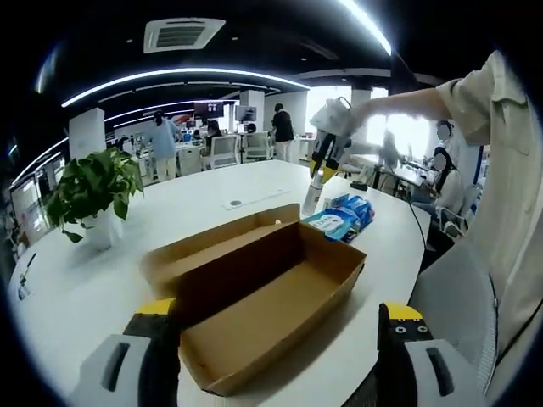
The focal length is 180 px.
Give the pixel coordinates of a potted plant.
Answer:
(93, 191)

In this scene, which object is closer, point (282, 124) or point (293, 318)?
point (293, 318)

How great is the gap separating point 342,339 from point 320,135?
42.7cm

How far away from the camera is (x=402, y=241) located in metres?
0.457

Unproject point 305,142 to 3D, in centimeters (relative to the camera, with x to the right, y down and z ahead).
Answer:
(68.6, -208.0, 438.3)

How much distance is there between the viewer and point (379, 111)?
0.310m

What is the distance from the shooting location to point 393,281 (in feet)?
1.057

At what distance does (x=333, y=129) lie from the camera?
12.70 inches

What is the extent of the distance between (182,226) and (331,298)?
0.462 metres

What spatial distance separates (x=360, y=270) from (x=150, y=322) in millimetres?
297

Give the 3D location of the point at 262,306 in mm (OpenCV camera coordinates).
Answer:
(-29, 144, 277)

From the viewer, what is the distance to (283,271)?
35.3cm

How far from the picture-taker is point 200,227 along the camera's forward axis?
48.6 centimetres

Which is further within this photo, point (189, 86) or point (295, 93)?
point (295, 93)

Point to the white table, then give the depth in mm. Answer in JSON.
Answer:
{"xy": [195, 199], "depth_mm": 659}

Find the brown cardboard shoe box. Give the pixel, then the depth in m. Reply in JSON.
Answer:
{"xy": [271, 287], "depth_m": 0.315}

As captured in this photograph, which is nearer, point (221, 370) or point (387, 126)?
point (221, 370)

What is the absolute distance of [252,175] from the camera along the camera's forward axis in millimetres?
944

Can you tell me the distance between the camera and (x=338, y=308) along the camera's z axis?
277 mm

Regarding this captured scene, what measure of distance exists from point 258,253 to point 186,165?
117.48 inches

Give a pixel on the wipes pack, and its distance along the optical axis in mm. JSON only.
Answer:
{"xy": [344, 216], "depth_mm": 479}
